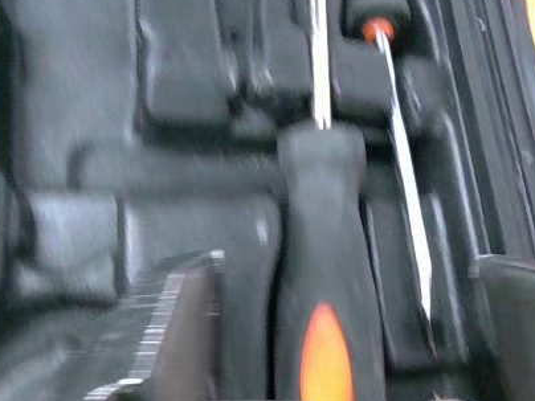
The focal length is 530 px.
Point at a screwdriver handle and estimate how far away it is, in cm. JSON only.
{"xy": [327, 365], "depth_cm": 11.0}
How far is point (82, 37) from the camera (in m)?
0.138
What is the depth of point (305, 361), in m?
0.110
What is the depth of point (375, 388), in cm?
11.2
